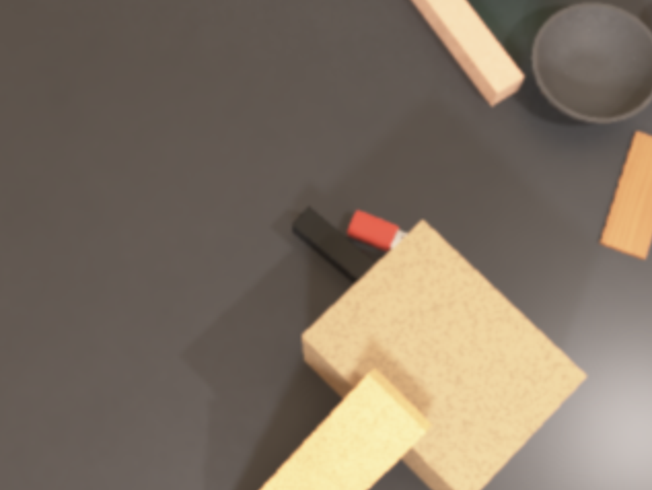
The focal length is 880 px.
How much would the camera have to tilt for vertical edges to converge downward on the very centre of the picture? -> about 16°
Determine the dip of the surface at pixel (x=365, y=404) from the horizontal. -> about 38°
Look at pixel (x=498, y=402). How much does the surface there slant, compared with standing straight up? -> about 90°
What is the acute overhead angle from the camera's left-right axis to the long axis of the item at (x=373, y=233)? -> about 23°
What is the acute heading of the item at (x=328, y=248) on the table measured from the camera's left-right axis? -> about 41°
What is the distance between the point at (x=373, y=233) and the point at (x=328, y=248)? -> about 3.5cm
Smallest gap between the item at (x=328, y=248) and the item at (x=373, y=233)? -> about 0.5cm
